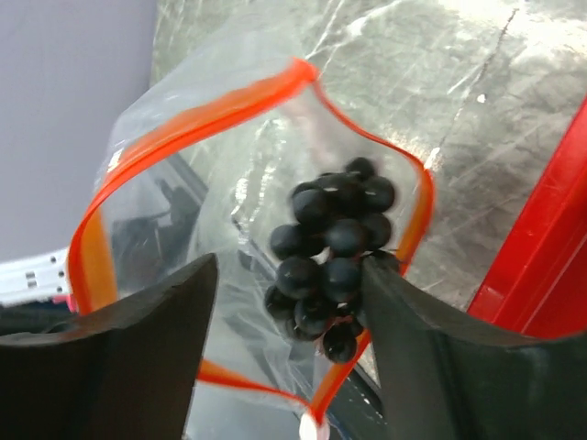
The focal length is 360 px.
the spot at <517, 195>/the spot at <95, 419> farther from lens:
the spot at <517, 195>
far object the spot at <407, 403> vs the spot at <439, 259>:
the spot at <439, 259>
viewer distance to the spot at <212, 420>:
56.3 cm
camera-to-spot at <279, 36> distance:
35.8 cm
